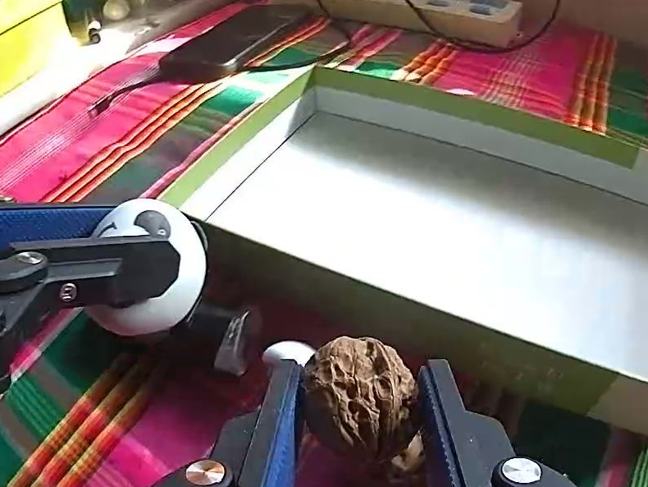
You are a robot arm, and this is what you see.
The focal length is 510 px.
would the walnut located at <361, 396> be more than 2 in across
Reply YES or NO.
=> NO
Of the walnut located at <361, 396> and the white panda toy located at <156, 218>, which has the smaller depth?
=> The walnut
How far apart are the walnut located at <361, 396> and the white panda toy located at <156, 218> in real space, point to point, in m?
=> 0.091 m
